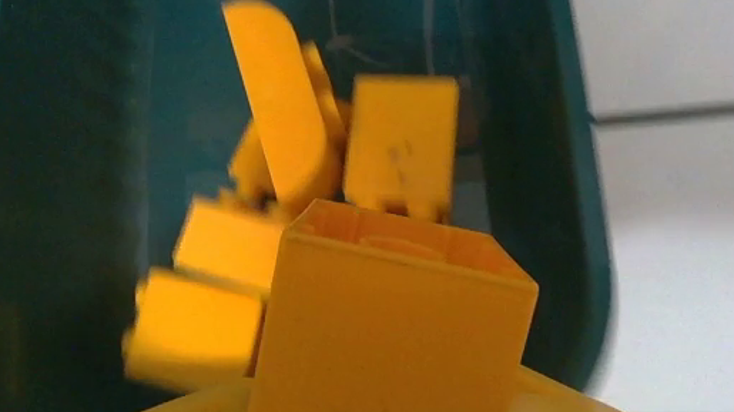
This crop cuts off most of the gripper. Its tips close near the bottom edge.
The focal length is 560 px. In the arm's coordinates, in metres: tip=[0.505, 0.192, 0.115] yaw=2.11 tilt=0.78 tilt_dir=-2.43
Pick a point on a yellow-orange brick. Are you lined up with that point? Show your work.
Yellow-orange brick: pixel (389, 362)
Where the gripper would land if lowered straight down: (356, 404)
Error right in the picture ~ 0.009 m
Error up in the picture ~ 0.006 m
Picture right, in the arm's axes = (cos(yaw), sin(yaw)) = (cos(2.11), sin(2.11)) = (-0.513, 0.858)
Picture up, in the arm's axes = (-sin(yaw), cos(yaw)) = (-0.858, -0.513)
Move = error right * picture right + error up * picture up = 0.009 * (-0.513, 0.858) + 0.006 * (-0.858, -0.513) = (-0.010, 0.005) m
Goal = tip + move = (0.505, 0.192) + (-0.010, 0.005) = (0.495, 0.197) m
Distance to move = sqrt((-0.010)**2 + 0.005**2) = 0.011 m
Lined up (within 0.02 m)? 0.011 < 0.02, so yes
